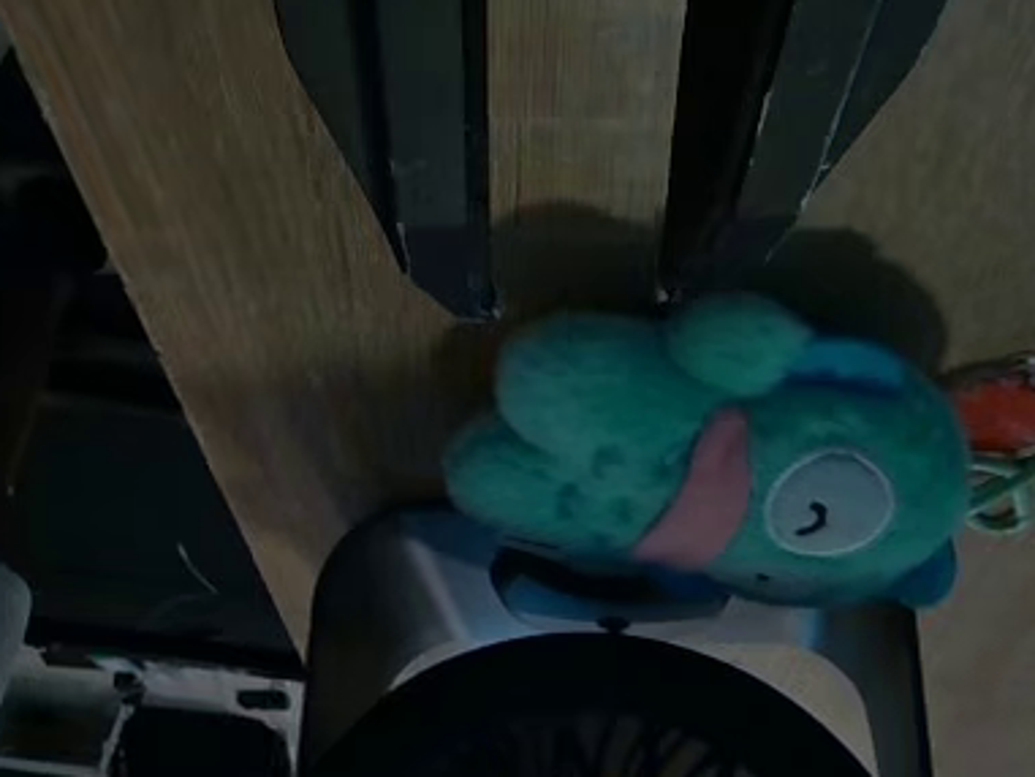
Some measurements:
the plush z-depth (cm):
19.7
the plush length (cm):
9.2
